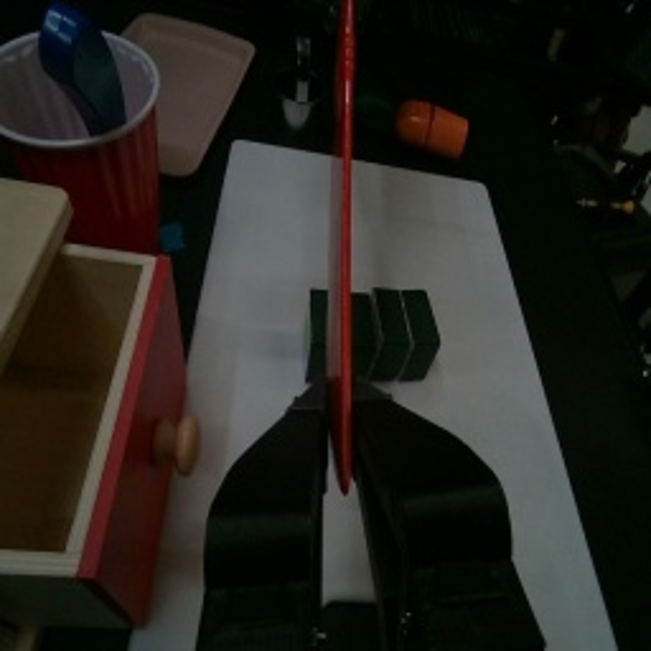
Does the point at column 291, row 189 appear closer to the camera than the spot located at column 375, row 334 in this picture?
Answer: no
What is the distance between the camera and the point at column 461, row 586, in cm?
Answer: 7.0
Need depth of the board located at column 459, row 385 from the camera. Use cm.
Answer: 29.6
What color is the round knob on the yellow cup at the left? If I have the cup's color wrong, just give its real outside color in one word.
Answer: Red
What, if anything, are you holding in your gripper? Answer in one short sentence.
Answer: I'm holding a thin red blade-like object, which looks like a knife, between my black fingers.
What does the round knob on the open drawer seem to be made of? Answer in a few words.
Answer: Light-colored wood
